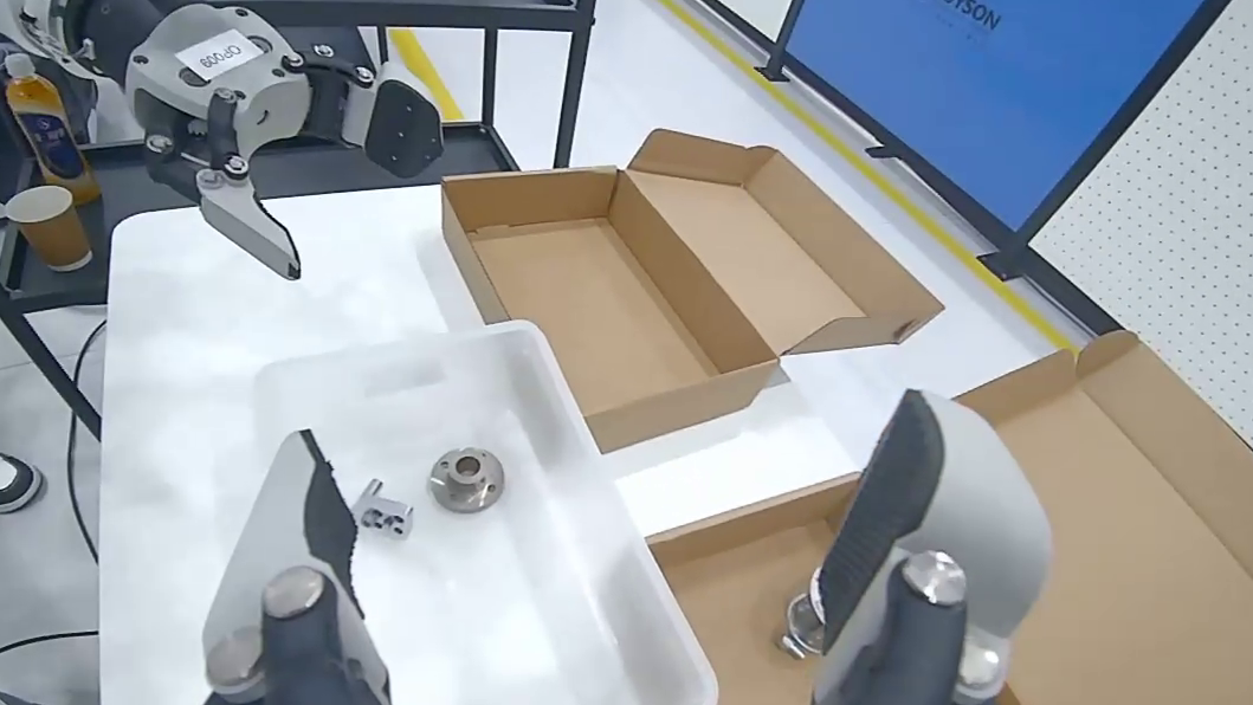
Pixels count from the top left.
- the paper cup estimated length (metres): 0.114
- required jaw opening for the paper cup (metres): 0.069
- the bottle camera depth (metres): 0.740
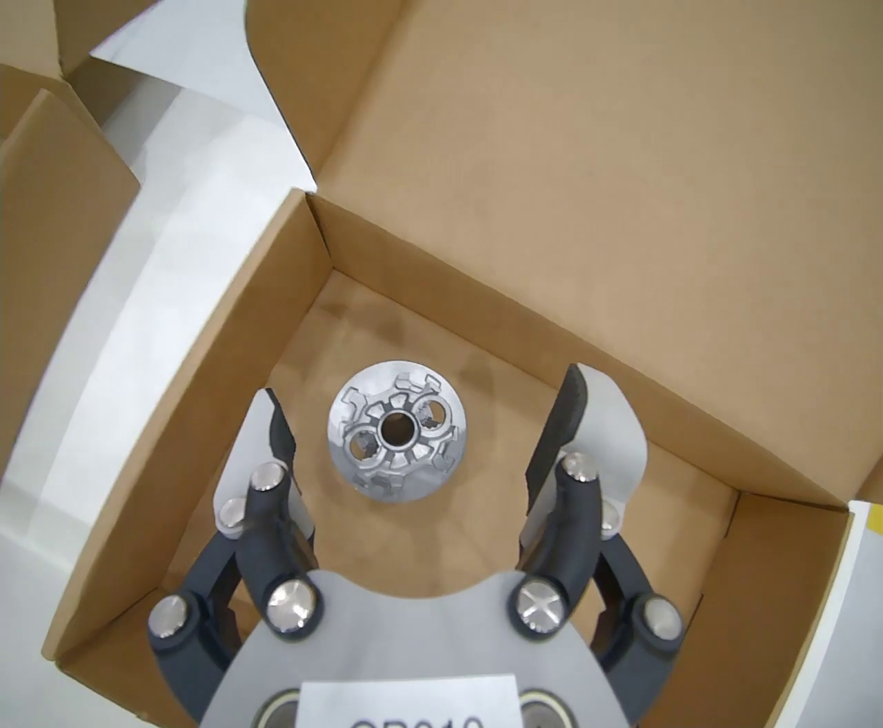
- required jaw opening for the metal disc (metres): 0.057
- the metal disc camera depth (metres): 0.133
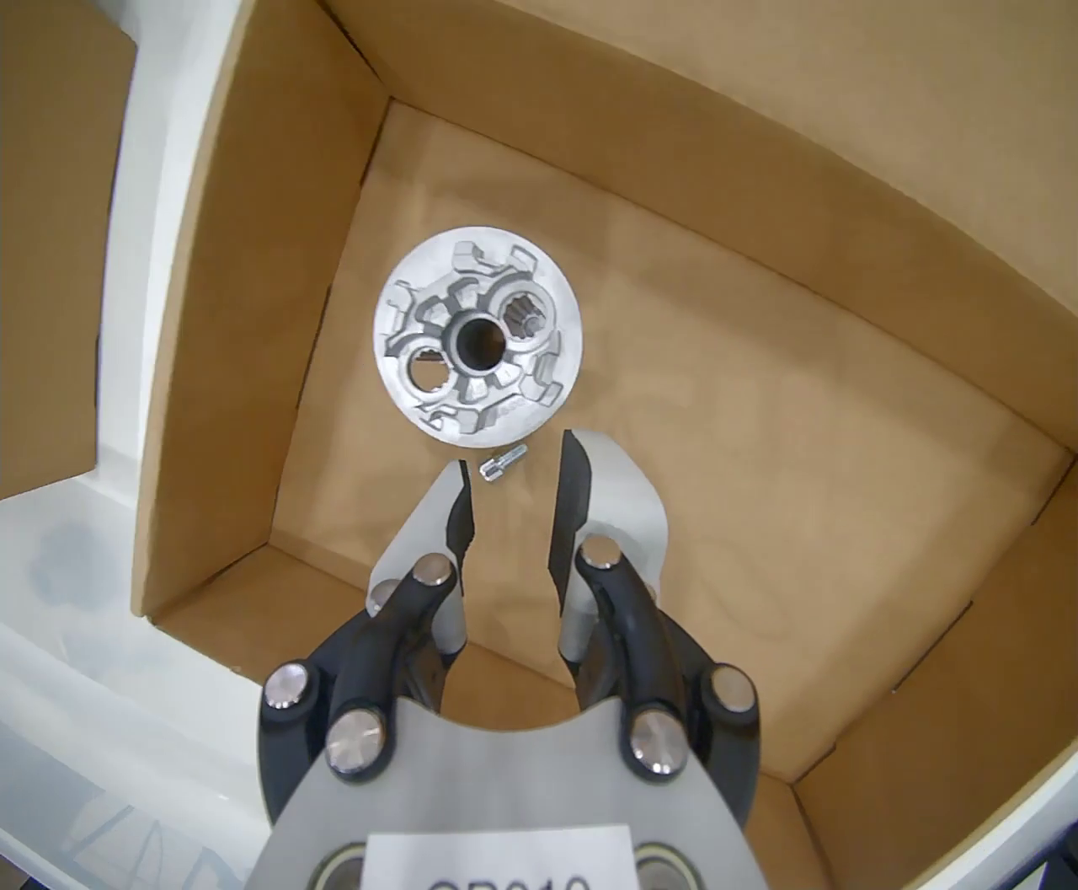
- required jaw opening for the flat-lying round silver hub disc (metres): 0.057
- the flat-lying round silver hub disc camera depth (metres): 0.109
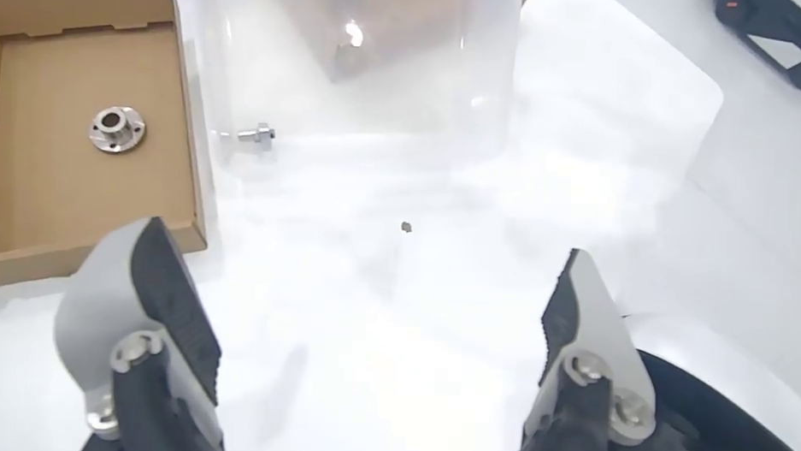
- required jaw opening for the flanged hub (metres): 0.056
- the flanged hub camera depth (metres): 0.420
